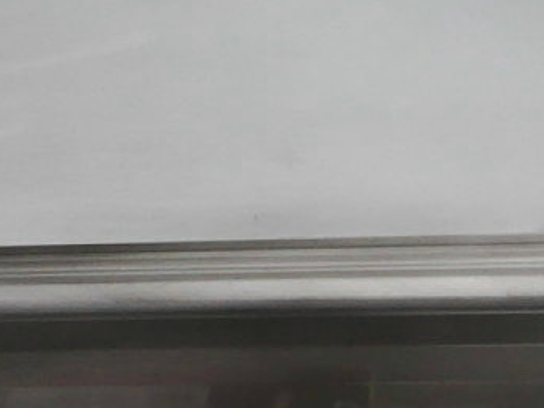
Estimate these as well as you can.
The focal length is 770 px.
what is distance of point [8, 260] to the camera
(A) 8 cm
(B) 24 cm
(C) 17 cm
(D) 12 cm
B
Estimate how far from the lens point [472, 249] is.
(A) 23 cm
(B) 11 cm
A
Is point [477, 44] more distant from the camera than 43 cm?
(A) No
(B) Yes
A
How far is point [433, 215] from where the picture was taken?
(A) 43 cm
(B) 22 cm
B
